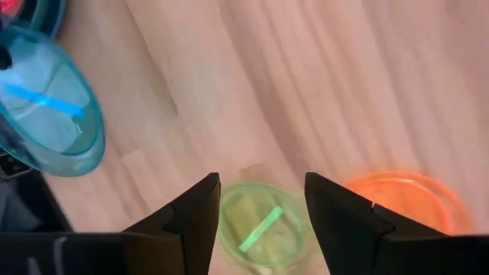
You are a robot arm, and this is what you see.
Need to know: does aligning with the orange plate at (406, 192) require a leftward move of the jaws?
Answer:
no
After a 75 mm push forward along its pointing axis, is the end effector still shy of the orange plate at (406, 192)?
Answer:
yes
